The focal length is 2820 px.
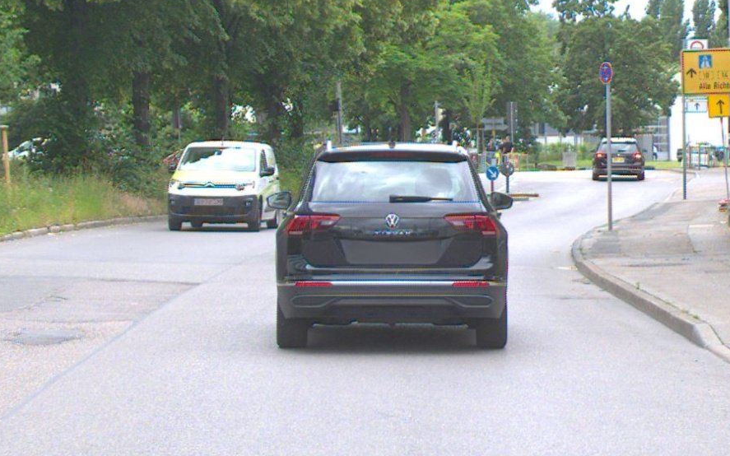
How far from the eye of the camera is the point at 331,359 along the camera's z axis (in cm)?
2162

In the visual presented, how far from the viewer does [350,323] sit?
20.9 meters

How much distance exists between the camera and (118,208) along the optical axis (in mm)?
56977

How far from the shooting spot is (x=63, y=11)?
214 feet

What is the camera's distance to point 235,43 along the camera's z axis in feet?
253

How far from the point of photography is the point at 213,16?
240 feet

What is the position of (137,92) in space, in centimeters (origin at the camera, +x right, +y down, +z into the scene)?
(-629, -370, 7800)

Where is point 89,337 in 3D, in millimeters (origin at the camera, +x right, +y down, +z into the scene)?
(-2435, 954, 25023)

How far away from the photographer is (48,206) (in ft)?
171

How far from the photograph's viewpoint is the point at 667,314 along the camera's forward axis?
27637 mm

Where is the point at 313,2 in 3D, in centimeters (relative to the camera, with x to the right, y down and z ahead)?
(-118, -521, 6552)

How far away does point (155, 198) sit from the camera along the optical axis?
201ft
